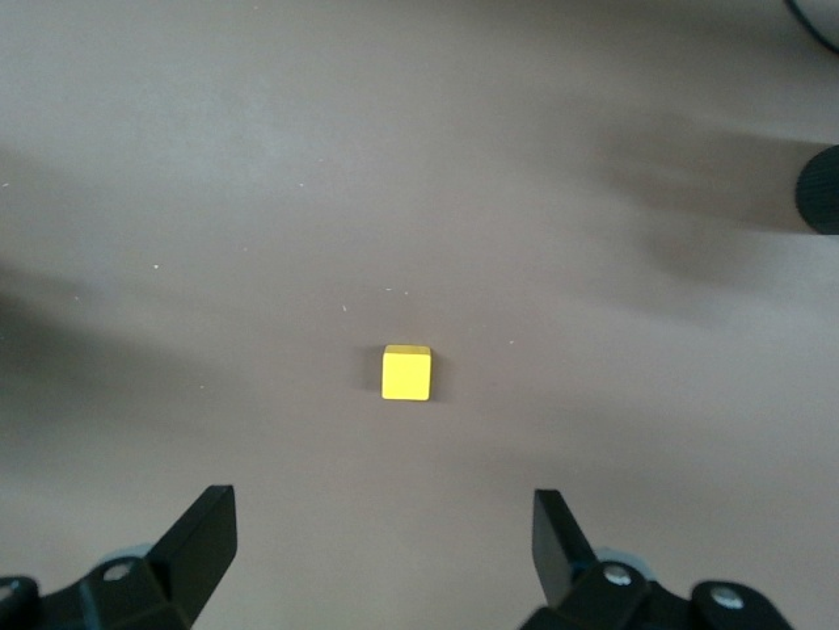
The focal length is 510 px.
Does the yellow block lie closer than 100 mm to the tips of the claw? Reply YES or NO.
NO
